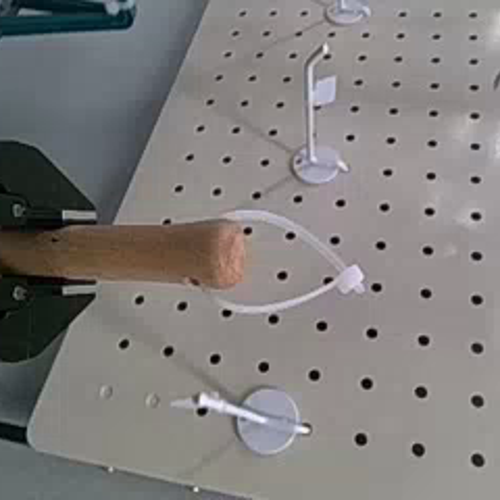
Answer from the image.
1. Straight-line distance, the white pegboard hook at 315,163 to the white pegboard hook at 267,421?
Approximately 0.173 m
